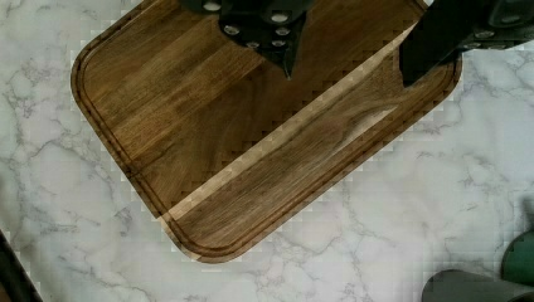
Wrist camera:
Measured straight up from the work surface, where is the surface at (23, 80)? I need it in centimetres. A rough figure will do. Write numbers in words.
zero centimetres

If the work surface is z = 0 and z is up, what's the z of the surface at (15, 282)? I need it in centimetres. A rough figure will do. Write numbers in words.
eight centimetres

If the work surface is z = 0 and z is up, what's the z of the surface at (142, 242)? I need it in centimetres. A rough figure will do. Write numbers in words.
zero centimetres

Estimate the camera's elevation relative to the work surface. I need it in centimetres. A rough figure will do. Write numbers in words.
forty-five centimetres

